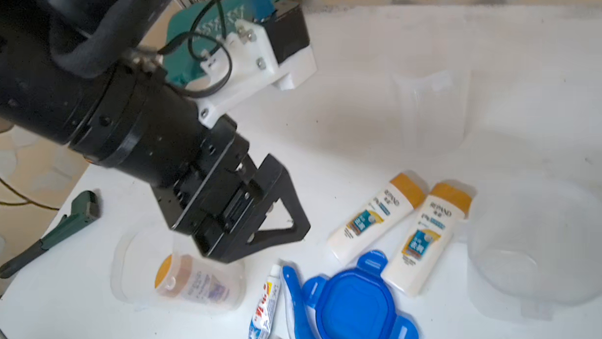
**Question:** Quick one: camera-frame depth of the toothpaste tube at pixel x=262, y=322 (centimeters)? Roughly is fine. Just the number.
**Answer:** 39

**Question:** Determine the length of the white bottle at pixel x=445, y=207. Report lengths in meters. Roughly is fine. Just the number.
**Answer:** 0.13

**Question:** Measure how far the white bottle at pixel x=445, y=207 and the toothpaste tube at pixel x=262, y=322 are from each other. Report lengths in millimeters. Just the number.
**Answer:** 246

